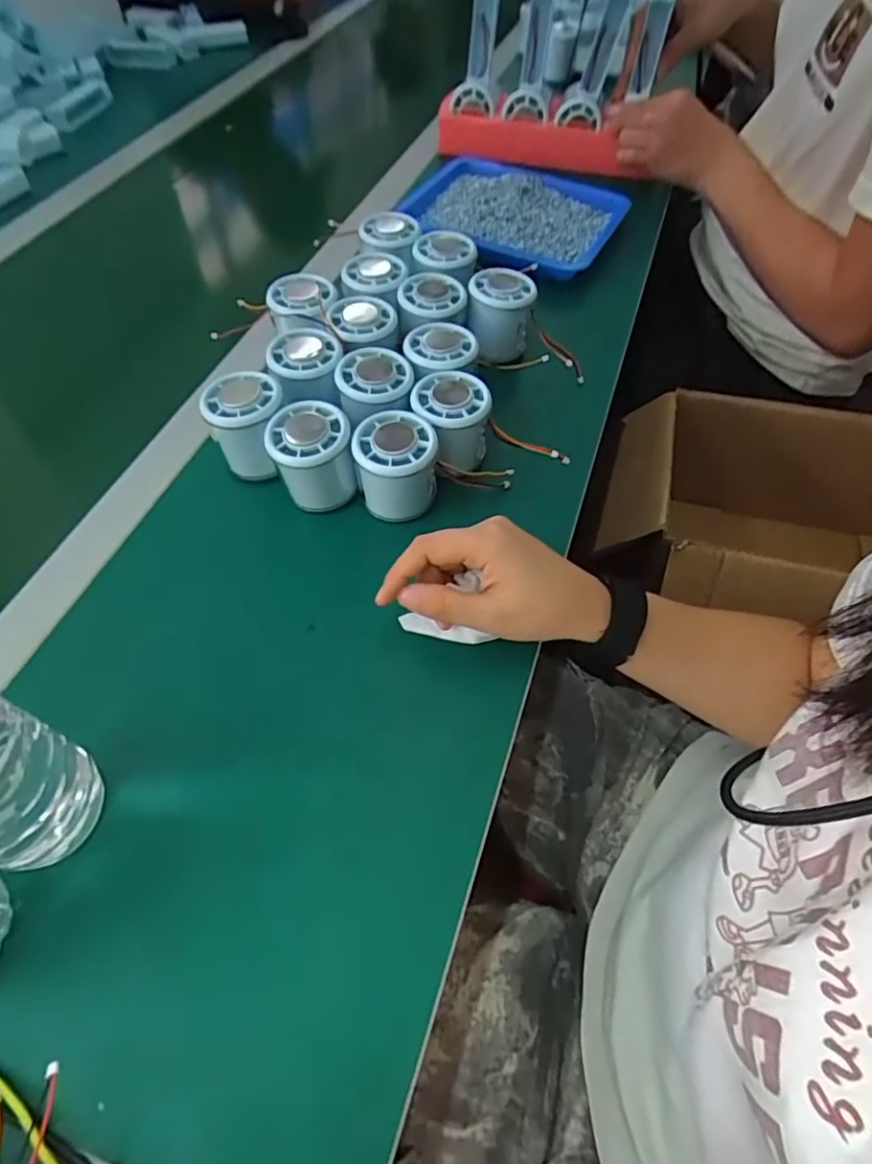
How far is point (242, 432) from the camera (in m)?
0.428
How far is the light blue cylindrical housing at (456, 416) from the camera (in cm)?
45.2
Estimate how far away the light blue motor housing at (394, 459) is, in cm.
42.7
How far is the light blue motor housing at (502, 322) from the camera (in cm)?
53.0
